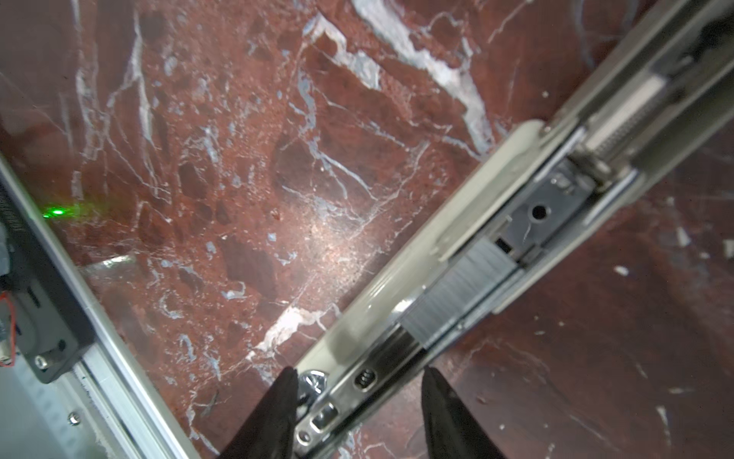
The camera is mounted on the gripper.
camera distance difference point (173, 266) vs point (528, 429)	4 cm.
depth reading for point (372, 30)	9 cm.
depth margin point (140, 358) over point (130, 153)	3 cm.
